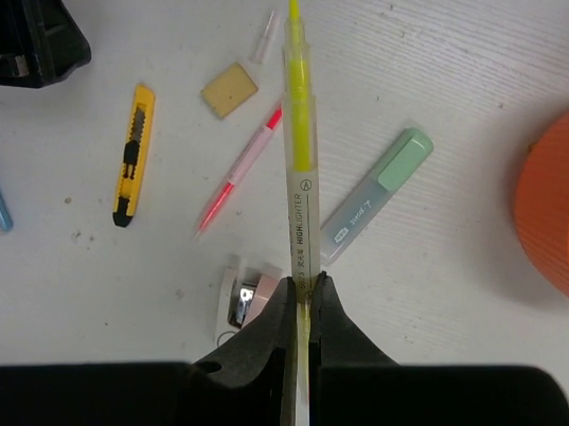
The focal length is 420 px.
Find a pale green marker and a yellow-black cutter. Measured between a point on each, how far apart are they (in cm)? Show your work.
Pale green marker: pixel (412, 146), depth ≈ 28.8 cm
Yellow-black cutter: pixel (129, 181), depth ≈ 30.3 cm
Gap across the image ≈ 20.3 cm
Depth gap = 30.3 - 28.8 = 1.5 cm
Distance = sqrt(gap across the image^2 + depth gap^2) = sqrt(20.3^2 + 1.5^2) = 20.4 cm
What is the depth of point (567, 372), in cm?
35.3
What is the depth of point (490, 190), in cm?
31.0
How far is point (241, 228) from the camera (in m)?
0.318
